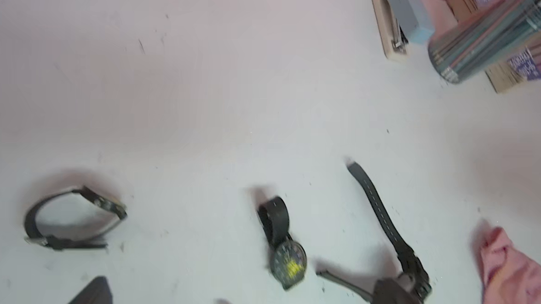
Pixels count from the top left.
[request] The black watch at (288, 254): still ahead of the fingertips after they advance 0.35 meters in the direction they face? True or false?
[reply] False.
[request] How far would the fingers have to move in a straight line to touch the strap at (410, 263)? Tell me briefly.
[reply] About 0.321 meters from the strap at (410, 263).
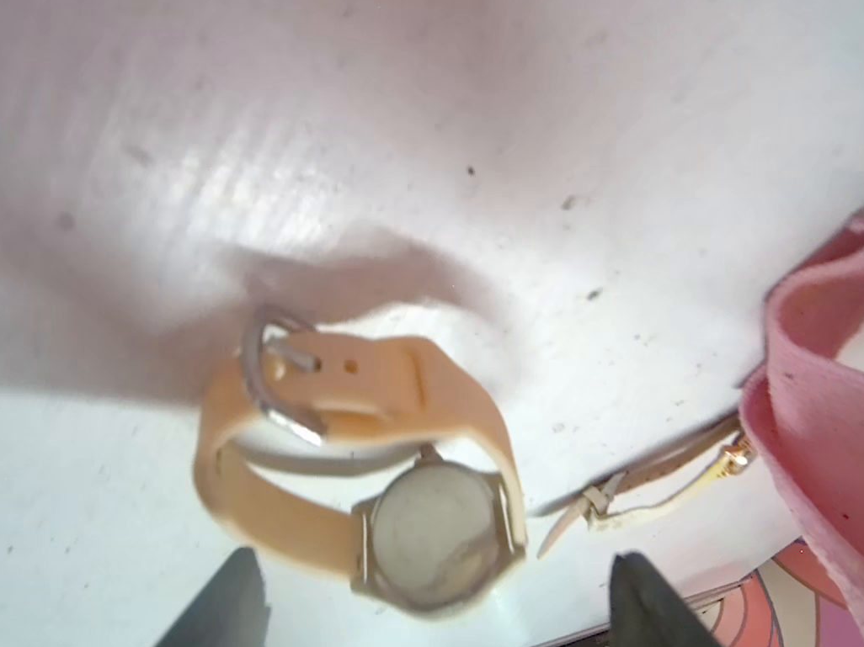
[request] The beige rubber-strapped watch at (430, 539): still ahead of the fingertips after they advance 0.04 meters in the direction they face? True or false?
[reply] False.
